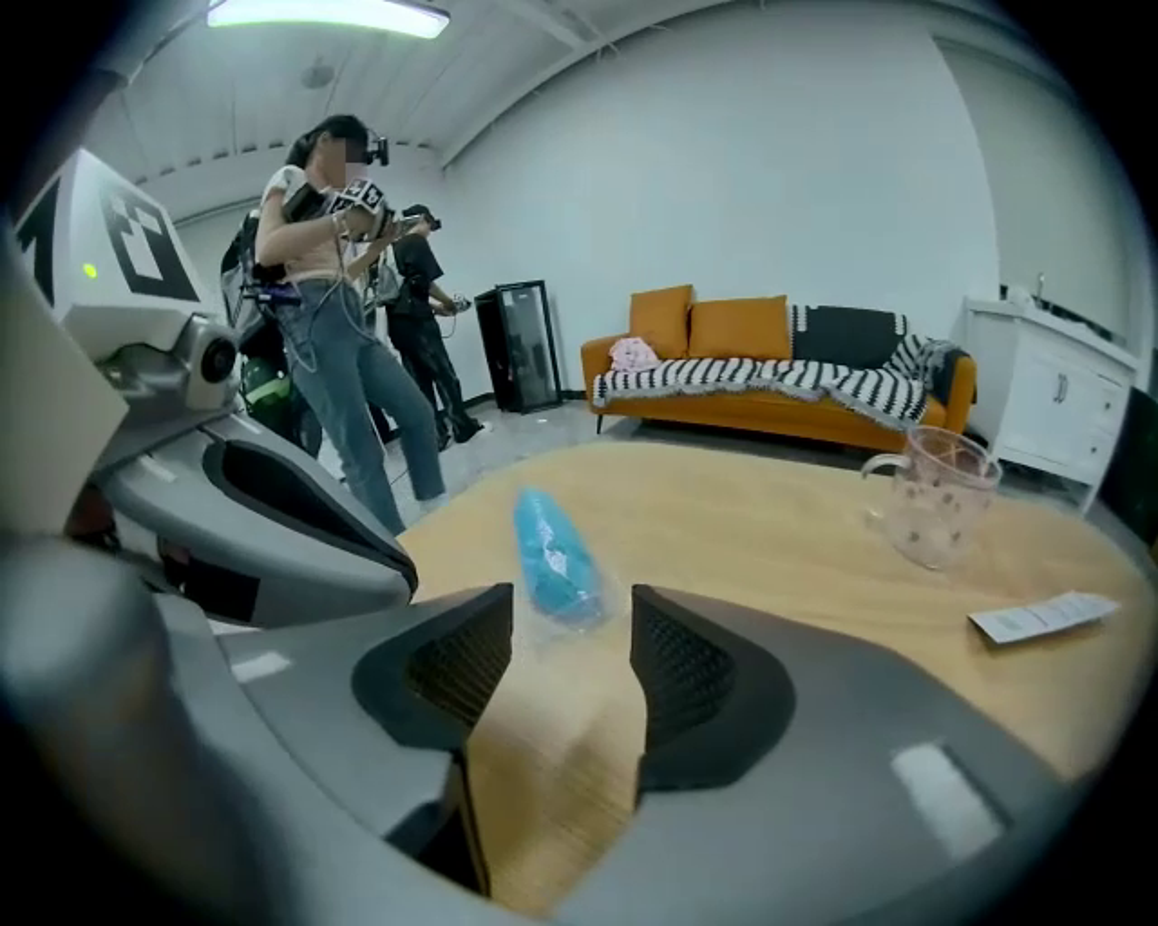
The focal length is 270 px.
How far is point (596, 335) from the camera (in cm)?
201.0
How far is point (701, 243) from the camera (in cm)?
129.2
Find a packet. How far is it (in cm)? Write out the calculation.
Position in the image: (552, 552)
Opposite edges: (521, 575), (585, 543)
Apparent size = √((585 − 521)² + (575 − 543)²) = 72 px
Physical size ≈ 5.2 cm
Distance = focal length × physical size ÷ apparent size = 270 × 5.2 ÷ 72 = 19.5 cm
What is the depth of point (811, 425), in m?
0.843
